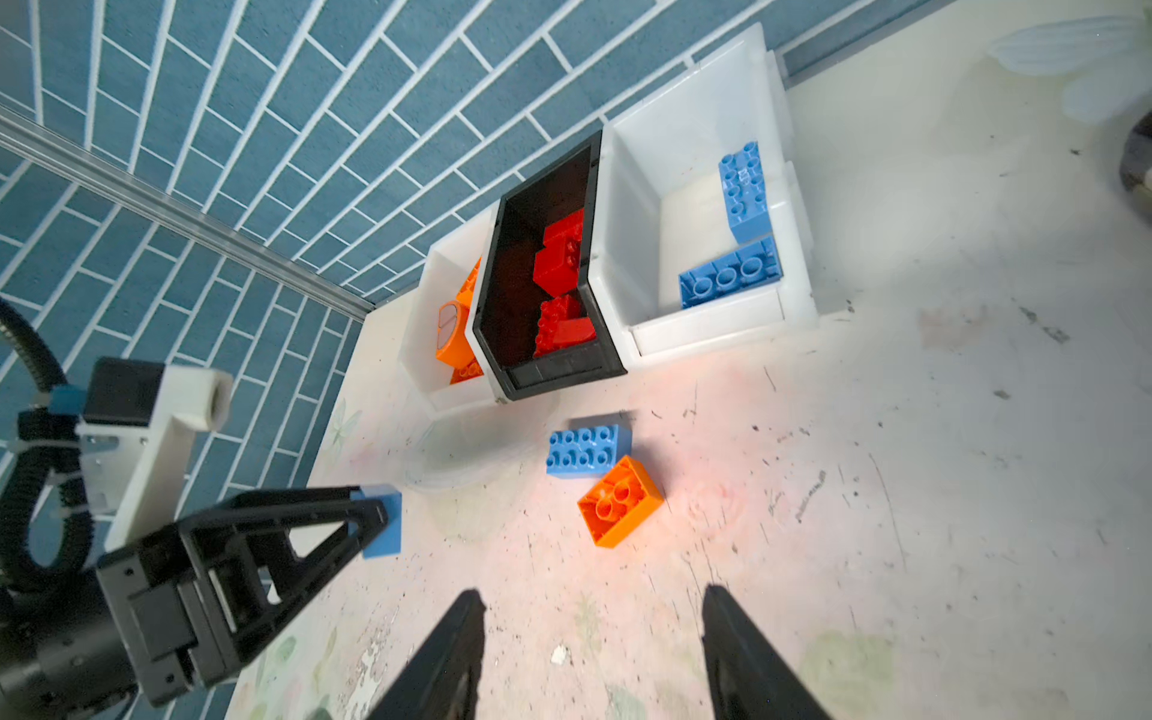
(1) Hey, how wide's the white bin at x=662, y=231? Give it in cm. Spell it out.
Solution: thirteen centimetres
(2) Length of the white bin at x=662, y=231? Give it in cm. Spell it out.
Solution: nineteen centimetres
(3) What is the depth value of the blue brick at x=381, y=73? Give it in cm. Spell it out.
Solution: thirty-nine centimetres
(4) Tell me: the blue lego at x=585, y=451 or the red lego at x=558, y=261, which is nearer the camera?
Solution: the blue lego
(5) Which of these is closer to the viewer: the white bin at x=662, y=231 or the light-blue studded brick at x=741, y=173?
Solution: the light-blue studded brick
